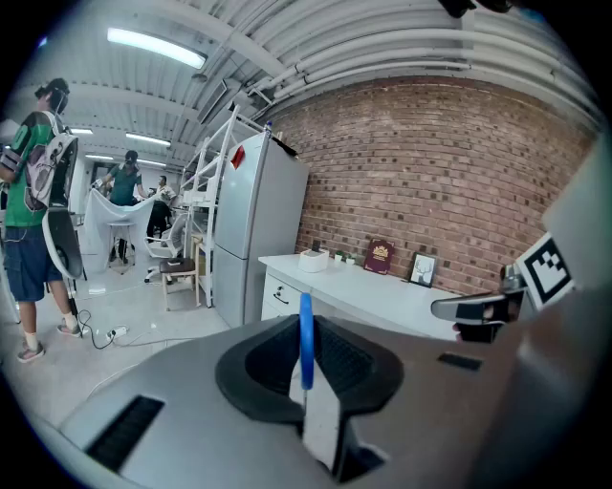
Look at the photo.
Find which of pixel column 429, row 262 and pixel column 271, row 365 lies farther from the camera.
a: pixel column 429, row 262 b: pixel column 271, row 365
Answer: a
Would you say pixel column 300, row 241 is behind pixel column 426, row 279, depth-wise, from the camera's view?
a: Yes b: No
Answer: a
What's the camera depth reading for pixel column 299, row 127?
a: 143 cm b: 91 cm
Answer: a
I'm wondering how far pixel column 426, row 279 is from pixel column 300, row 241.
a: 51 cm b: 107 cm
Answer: b
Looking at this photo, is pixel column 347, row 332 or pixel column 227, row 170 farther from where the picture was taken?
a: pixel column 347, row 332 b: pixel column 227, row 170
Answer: b
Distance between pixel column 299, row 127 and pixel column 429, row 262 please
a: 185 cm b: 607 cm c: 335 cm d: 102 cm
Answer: a
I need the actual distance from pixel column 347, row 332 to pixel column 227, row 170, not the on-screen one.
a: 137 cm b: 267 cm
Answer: a
